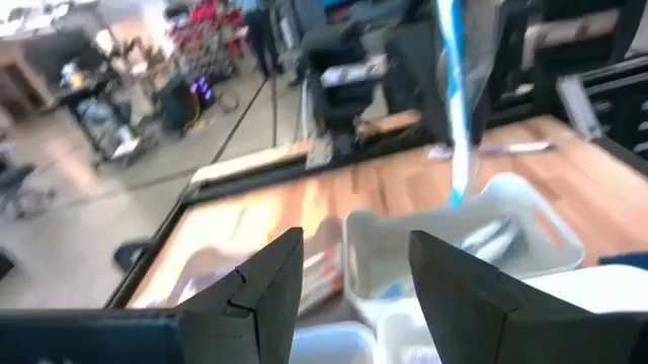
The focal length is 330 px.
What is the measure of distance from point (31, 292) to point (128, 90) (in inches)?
107.26

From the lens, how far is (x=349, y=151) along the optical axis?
640 millimetres

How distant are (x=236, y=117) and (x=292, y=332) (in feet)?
14.21

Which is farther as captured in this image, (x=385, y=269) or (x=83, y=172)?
(x=83, y=172)

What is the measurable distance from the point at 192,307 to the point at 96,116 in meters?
4.76

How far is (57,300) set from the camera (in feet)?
6.72

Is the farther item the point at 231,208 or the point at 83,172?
the point at 83,172

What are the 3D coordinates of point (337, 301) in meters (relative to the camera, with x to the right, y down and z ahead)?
(0.012, 0.135, 0.378)

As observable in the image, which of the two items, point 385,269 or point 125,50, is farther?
point 125,50

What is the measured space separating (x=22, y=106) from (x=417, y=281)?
225.64 inches

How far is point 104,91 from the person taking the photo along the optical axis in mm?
3847

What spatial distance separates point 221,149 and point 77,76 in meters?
1.75

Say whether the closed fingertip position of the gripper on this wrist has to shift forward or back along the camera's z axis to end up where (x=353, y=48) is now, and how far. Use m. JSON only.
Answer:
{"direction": "forward", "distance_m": 0.105}

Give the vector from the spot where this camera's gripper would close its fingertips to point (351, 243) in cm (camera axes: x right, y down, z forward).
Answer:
(1.8, 4.6, 26.0)

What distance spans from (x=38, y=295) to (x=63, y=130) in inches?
124.78

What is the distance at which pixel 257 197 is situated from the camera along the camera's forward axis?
642 mm

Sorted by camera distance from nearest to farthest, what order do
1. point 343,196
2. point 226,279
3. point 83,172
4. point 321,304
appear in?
point 226,279
point 321,304
point 343,196
point 83,172

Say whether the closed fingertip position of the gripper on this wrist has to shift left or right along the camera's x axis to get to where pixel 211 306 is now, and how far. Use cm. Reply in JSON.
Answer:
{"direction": "left", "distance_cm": 3.1}

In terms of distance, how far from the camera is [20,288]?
228.8 centimetres

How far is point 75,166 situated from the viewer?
13.608 ft

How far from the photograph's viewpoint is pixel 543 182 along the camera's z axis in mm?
440

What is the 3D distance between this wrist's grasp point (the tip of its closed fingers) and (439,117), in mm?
87

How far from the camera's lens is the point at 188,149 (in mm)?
3700

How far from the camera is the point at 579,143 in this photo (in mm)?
482

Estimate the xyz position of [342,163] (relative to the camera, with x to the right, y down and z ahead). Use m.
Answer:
(0.031, -0.042, 0.640)

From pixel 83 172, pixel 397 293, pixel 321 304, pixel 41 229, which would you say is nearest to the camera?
pixel 397 293

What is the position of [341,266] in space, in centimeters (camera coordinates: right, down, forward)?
(1.7, 9.4, 38.0)
